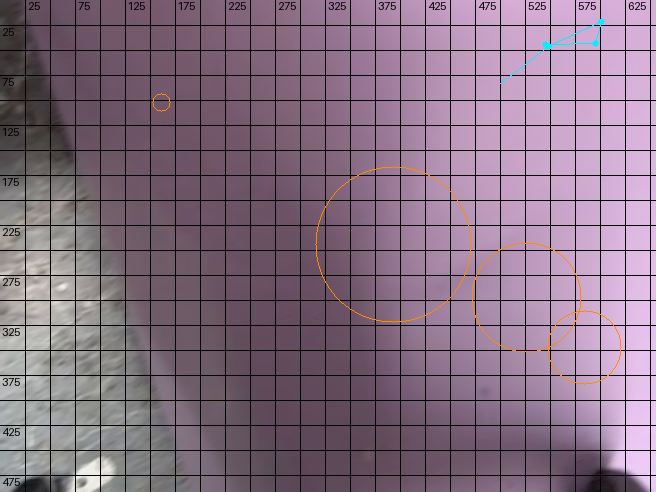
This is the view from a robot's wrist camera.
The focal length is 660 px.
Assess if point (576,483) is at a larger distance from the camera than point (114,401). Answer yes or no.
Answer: no
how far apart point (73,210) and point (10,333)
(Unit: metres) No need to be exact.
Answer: 0.02
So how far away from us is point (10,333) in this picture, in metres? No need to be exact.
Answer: 0.12
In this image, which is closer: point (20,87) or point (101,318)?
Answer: point (20,87)
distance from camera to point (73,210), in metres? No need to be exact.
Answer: 0.11
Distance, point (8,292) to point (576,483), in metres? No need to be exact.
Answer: 0.09
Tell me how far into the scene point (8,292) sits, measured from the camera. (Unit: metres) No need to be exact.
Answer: 0.11
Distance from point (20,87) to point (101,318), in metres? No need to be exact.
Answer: 0.04
